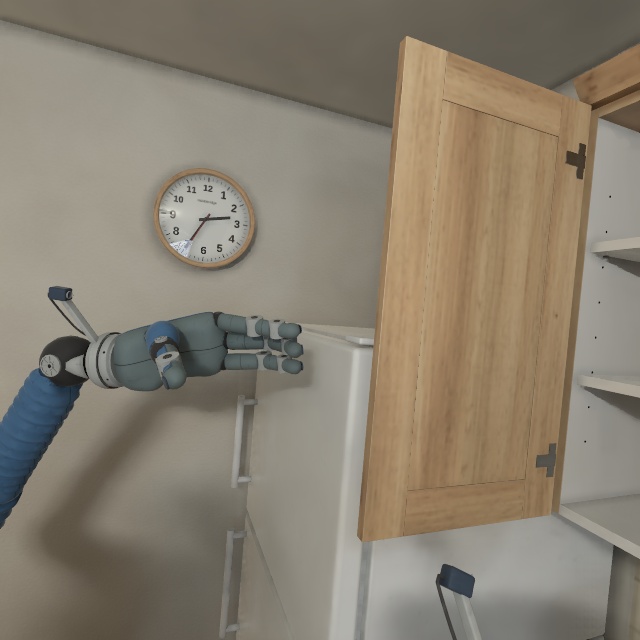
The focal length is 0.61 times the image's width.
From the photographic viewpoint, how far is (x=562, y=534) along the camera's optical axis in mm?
824

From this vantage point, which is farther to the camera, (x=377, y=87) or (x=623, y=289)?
(x=377, y=87)

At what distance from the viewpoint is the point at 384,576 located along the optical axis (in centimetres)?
67.5

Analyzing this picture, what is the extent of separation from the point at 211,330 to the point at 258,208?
0.78m

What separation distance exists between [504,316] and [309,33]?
33.89 inches

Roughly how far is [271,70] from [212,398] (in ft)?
3.34

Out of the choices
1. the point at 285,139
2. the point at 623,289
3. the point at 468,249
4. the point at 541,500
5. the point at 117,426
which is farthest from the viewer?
the point at 285,139

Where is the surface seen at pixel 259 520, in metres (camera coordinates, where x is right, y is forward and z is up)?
(-0.170, 1.121, -0.563)

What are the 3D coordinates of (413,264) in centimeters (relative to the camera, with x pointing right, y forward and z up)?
(13.6, 58.1, 8.1)

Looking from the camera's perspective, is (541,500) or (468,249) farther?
(541,500)

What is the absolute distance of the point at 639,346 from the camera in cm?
77.2

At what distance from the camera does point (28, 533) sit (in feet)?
3.72

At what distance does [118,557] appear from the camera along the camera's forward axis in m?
1.22

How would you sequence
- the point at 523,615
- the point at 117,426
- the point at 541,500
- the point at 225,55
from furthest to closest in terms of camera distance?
the point at 117,426 > the point at 225,55 > the point at 523,615 > the point at 541,500

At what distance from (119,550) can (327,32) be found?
1.57 meters

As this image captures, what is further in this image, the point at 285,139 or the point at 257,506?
the point at 285,139

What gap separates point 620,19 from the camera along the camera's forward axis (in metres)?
0.88

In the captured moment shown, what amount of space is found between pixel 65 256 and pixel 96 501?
726 millimetres

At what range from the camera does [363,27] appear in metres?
0.96

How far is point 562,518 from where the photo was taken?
0.82 m

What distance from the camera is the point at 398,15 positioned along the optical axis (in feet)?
3.01

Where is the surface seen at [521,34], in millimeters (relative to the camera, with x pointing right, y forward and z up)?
(477, 945, 676)

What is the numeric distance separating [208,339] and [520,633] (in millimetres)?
845
